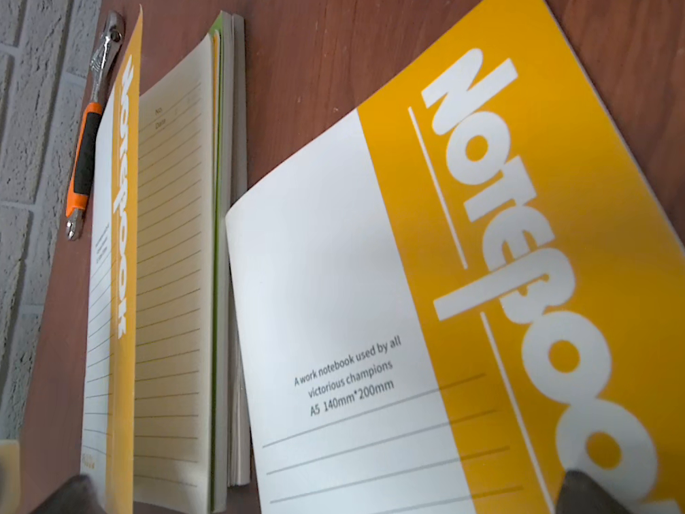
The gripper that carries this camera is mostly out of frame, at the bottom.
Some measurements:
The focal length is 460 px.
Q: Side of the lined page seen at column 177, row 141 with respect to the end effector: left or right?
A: Left
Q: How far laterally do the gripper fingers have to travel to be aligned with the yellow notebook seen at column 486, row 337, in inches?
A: 1.5 inches to the right
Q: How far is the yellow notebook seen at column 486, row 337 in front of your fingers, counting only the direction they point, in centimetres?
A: 3.2 centimetres
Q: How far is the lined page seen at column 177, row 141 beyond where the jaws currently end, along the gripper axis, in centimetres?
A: 16.5 centimetres
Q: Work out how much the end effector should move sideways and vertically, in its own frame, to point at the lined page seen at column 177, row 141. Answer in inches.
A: 3.1 inches to the left, then 1.0 inches up
